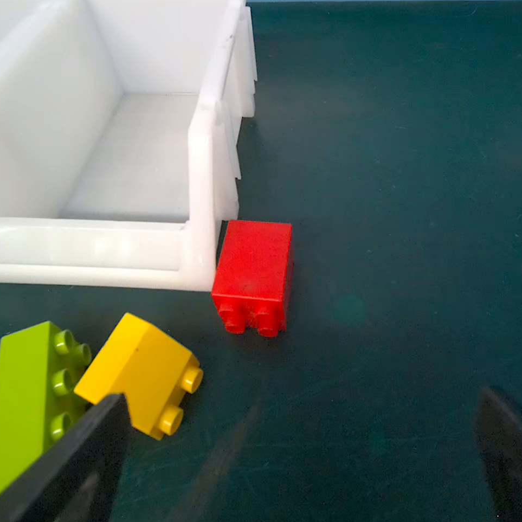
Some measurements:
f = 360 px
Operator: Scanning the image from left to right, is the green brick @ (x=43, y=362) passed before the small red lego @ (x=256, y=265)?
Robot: Yes
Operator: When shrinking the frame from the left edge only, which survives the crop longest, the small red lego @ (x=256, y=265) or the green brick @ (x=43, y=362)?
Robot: The small red lego
